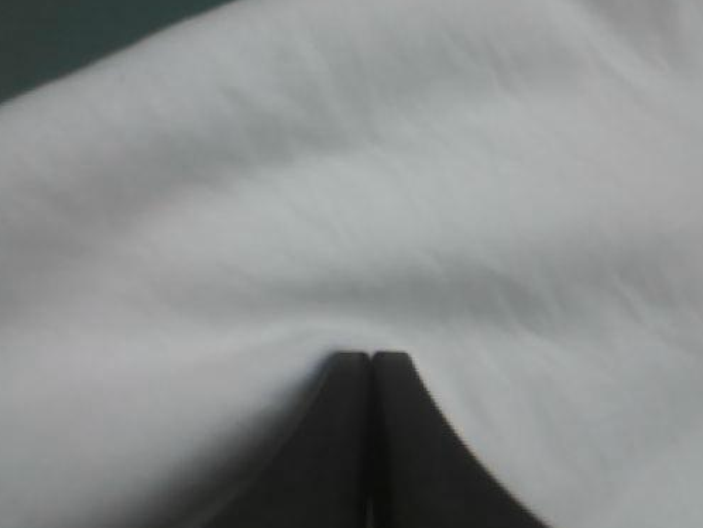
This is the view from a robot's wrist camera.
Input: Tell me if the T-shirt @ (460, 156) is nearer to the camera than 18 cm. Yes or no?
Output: yes
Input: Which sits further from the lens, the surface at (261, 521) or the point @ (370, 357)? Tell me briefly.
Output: The point @ (370, 357) sits farther back.
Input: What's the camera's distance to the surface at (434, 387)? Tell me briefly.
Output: Roughly 12.7 cm.
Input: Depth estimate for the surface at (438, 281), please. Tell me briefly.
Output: Approximately 12.8 cm.
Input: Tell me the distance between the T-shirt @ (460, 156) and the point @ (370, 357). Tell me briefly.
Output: approx 4.5 cm
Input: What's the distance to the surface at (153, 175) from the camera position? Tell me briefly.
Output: About 10.7 cm.
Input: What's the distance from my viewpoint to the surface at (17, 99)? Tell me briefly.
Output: Around 10.3 cm.
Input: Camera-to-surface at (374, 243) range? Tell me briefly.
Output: It's 12.2 cm away.
